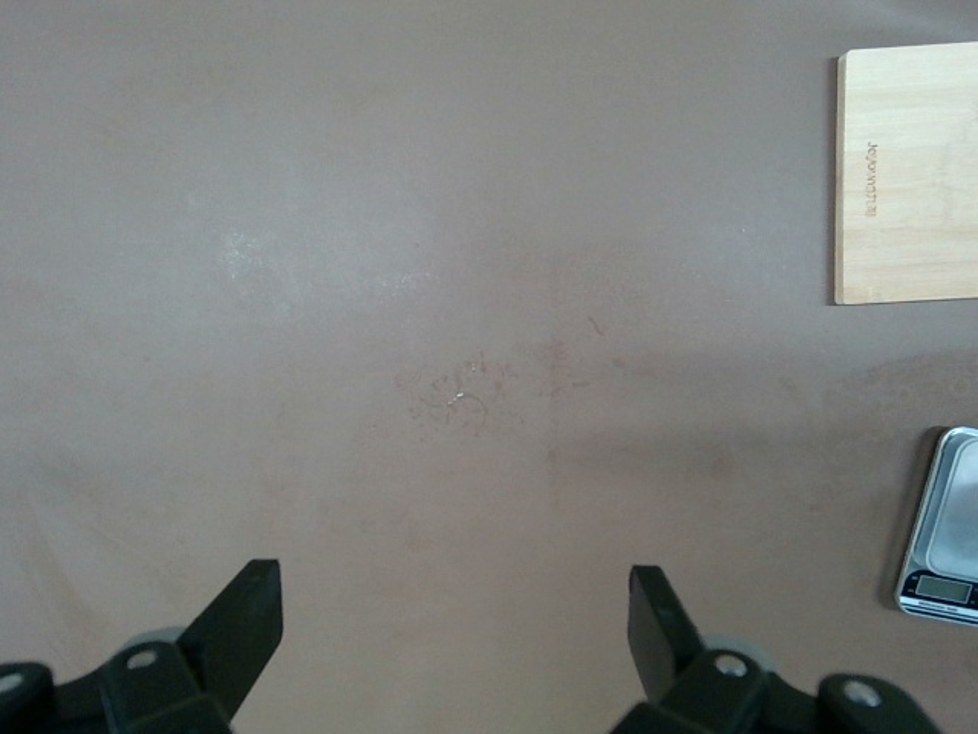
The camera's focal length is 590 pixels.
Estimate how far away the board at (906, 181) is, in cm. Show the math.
Physical size ≈ 23.8 cm
Endpoints: (906, 48), (906, 300)
Size in the image = 300 − 48 = 252 px
Distance from the camera = focal length × physical size ÷ size in the image = 590 × 23.8 ÷ 252 = 55.7 cm
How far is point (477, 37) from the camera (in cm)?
57.2
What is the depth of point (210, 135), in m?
0.585
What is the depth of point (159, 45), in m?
0.576
